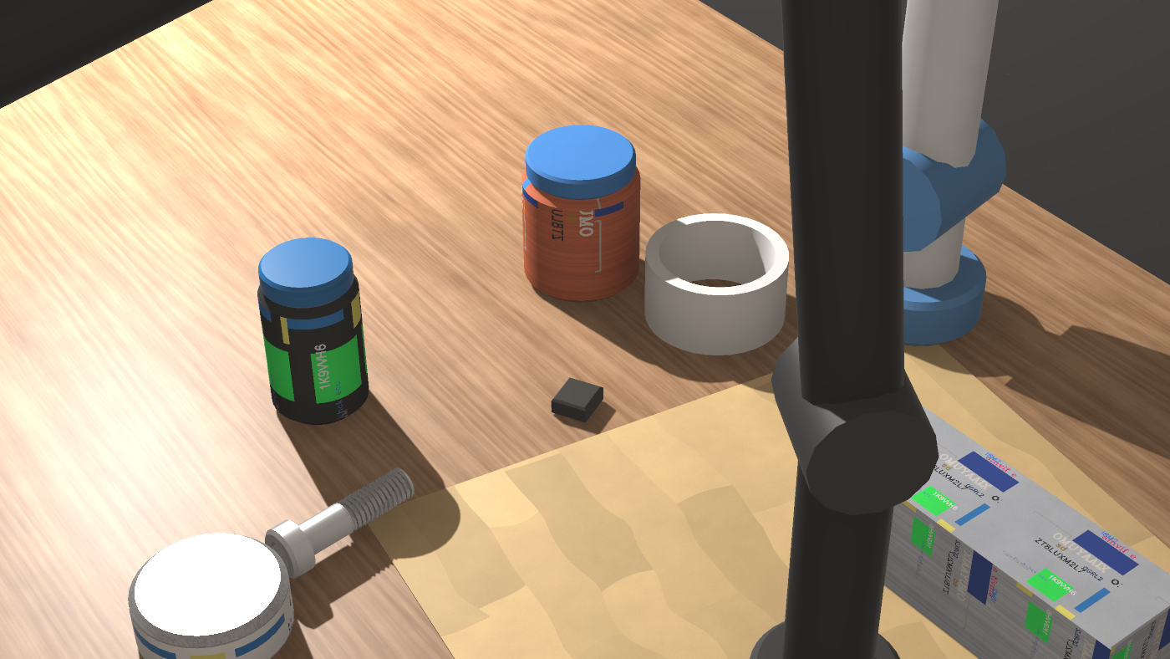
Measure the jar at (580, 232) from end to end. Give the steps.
True span: about 11.8 cm
Edges: (580, 125), (580, 302)
Span in pixels = 302 - 125 = 177 px
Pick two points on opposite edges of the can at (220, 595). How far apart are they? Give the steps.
True span: about 8.5 cm
Edges: (129, 595), (291, 595)
Span in pixels = 291 - 129 = 162 px
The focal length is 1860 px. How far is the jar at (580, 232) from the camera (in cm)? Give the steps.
Depth = focal length * true span / span in pixels = 1860 * 11.8 / 177 = 124.0 cm
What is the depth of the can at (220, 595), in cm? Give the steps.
Depth = focal length * true span / span in pixels = 1860 * 8.5 / 162 = 97.6 cm
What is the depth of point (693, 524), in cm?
107.7
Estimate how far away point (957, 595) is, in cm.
98.5
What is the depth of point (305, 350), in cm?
110.9
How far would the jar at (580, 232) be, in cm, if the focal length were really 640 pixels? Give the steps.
Depth = focal length * true span / span in pixels = 640 * 11.8 / 177 = 42.7 cm
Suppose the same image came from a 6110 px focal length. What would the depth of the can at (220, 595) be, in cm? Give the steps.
Depth = focal length * true span / span in pixels = 6110 * 8.5 / 162 = 320.6 cm
